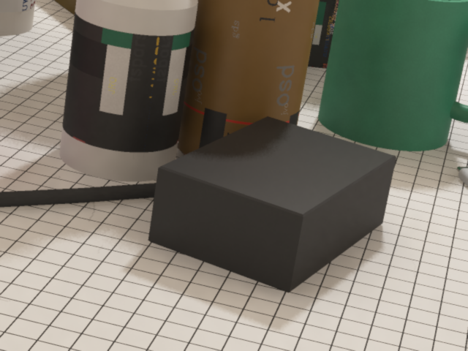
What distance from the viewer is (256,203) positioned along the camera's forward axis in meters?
0.543

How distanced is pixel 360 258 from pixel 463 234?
7.1 cm

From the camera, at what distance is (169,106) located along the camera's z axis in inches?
24.87

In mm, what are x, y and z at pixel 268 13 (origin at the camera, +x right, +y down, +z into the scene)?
(16, -76, 629)

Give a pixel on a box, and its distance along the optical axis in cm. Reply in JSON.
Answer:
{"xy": [270, 201], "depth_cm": 54.3}

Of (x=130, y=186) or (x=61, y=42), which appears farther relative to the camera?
(x=61, y=42)

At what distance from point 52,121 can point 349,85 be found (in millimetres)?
165

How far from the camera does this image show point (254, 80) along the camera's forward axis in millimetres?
640

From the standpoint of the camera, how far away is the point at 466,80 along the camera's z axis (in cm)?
90.1

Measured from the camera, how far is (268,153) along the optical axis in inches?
23.51

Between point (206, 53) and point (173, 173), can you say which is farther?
point (206, 53)

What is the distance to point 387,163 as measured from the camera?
61.1 centimetres

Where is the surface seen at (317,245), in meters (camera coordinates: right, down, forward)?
(0.035, 0.029, 0.560)

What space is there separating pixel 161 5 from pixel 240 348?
0.604ft

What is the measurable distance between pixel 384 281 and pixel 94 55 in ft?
0.557

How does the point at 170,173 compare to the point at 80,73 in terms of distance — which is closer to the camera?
the point at 170,173

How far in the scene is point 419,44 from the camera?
2.356 feet

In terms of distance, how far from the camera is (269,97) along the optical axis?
64.5 centimetres
